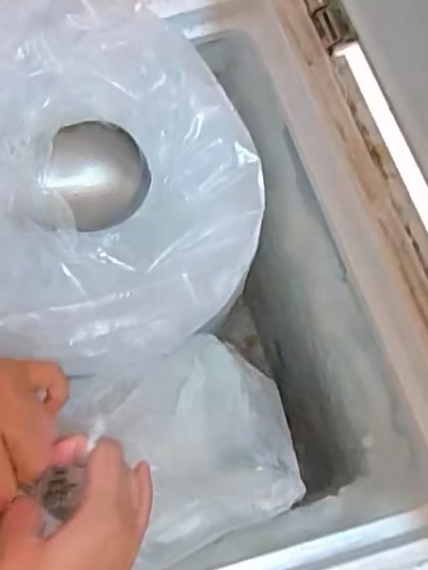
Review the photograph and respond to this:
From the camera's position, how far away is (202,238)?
1.397 ft

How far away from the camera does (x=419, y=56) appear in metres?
0.646

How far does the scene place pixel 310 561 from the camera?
43.4cm

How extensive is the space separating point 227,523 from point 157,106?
30.9 cm

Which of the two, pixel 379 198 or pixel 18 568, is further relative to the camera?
pixel 379 198

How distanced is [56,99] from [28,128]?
29 millimetres

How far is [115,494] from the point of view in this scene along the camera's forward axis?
1.009 feet

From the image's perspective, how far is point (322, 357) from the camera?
0.621m

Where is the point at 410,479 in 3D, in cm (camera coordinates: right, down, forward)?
(13.9, 14.1, 47.5)

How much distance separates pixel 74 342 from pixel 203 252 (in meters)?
0.107

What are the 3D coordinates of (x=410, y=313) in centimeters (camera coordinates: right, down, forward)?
(14.5, 2.0, 49.0)

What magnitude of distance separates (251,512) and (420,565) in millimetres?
113

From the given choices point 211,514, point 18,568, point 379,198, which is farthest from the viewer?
point 379,198

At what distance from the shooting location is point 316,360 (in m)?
0.646

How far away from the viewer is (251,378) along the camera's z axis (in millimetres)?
550

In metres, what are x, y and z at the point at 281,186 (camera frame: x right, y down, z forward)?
(0.063, -0.101, 0.619)

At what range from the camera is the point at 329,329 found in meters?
0.588

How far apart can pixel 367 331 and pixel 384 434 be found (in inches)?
3.46

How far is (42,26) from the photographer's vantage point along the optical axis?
414 millimetres

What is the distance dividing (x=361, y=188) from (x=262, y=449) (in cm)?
21.9

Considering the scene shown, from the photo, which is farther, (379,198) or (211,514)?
(379,198)

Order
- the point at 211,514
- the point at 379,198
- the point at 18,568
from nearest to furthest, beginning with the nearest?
the point at 18,568, the point at 211,514, the point at 379,198
